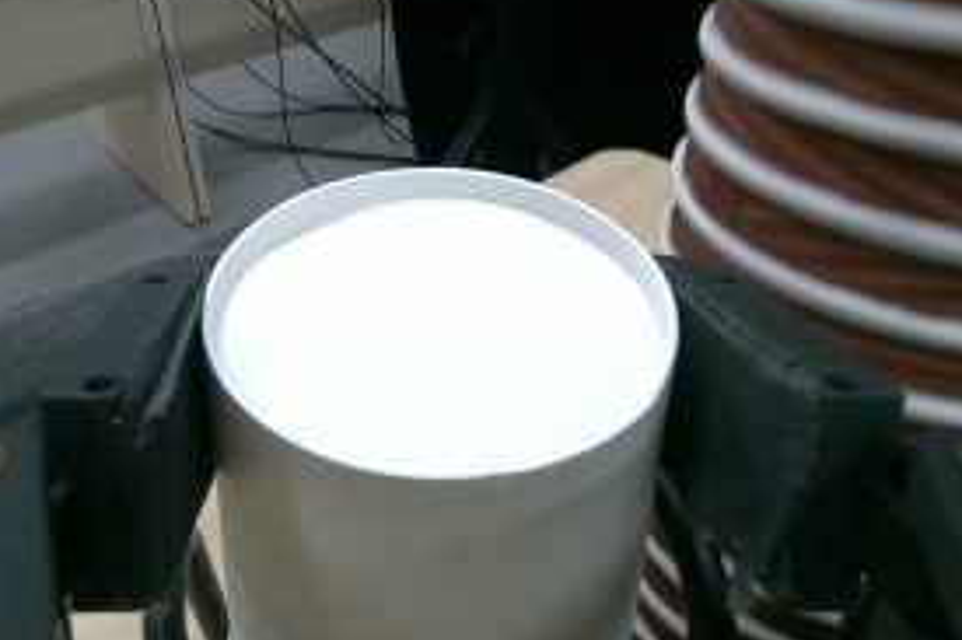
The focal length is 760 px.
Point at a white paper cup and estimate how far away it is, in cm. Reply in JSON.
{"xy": [439, 320], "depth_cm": 9.1}
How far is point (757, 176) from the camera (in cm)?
12.1
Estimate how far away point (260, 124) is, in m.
2.02
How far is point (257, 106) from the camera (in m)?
2.09
